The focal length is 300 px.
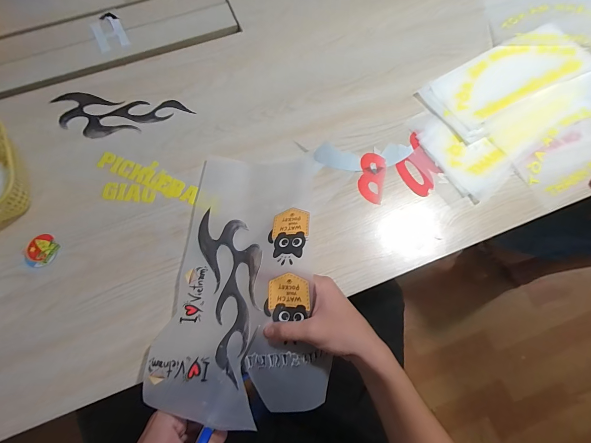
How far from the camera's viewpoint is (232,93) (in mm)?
535

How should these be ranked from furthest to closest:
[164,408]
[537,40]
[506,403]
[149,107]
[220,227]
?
[506,403], [537,40], [149,107], [220,227], [164,408]

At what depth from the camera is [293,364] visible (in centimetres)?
37.5

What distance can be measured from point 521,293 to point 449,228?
3.363 feet

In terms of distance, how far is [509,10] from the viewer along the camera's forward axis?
0.613m

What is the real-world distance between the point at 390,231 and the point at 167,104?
0.432m

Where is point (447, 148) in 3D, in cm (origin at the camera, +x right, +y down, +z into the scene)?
(25.3, -12.1, 50.1)

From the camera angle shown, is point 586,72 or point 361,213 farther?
point 586,72

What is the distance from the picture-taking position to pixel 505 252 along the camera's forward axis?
1130 mm

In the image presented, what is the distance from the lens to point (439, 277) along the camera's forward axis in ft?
3.768

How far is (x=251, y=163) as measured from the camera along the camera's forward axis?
0.481m

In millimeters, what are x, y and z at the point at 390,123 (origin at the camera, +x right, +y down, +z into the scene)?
(164, -168, 517)

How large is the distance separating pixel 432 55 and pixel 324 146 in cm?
29.7

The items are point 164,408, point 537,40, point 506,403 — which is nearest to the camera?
point 164,408

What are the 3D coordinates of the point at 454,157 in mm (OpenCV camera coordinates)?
(263, -106, 497)

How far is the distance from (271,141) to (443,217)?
301 mm

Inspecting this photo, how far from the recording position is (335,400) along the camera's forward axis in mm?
546

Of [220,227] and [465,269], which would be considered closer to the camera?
[220,227]

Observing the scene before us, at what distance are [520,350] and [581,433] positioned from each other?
0.326 meters

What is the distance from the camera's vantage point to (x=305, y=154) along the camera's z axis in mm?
488

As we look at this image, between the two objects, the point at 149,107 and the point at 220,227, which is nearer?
the point at 220,227

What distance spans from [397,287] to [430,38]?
53.7cm

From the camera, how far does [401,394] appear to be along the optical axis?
0.348 m
